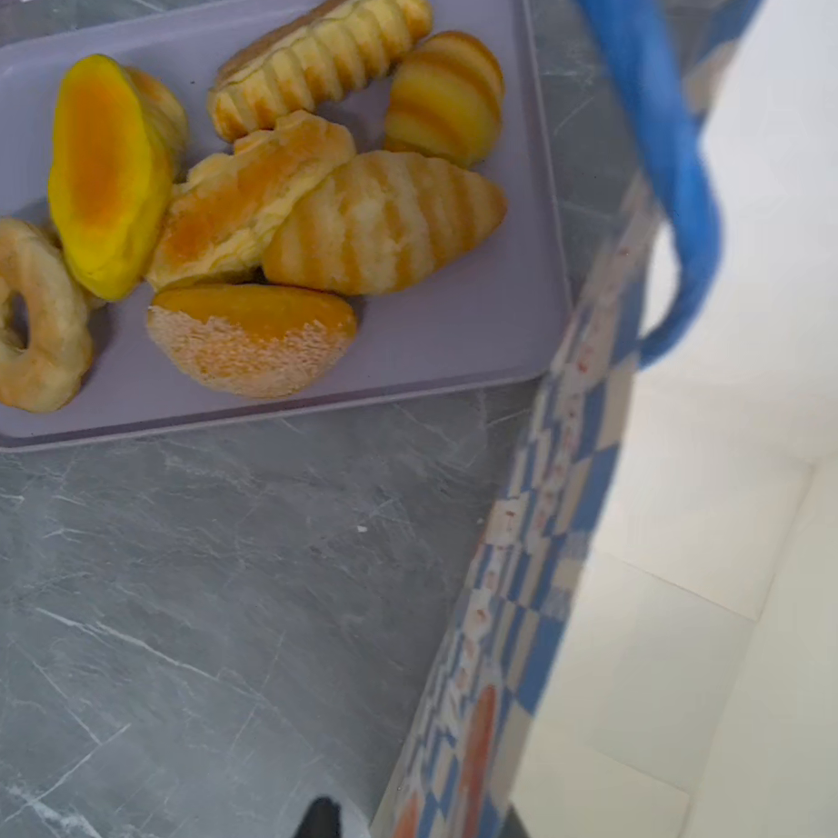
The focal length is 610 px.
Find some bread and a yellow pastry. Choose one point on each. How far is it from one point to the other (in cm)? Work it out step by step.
Bread: pixel (403, 212), depth ≈ 31.9 cm
Yellow pastry: pixel (444, 102), depth ≈ 34.4 cm
Difference in the image plane ≈ 7.2 cm
Depth difference = 34.4 - 31.9 = 2.5 cm
Straight-line distance = sqrt(difference in the image plane^2 + depth difference^2) = sqrt(7.2^2 + 2.5^2) = 7.6 cm
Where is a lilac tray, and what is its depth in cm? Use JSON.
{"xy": [469, 329], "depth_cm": 37.3}
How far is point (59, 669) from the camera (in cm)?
37.2
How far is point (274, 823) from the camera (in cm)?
34.6
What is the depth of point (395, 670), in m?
0.35
